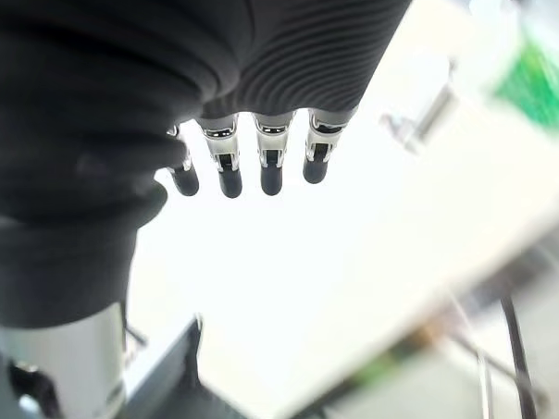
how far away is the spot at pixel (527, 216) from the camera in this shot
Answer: 27.7 cm or so.
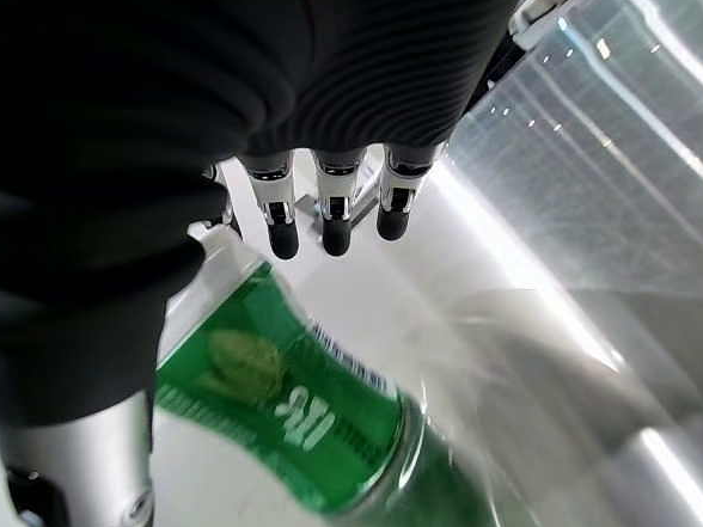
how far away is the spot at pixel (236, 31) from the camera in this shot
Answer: 5.1 cm or so.
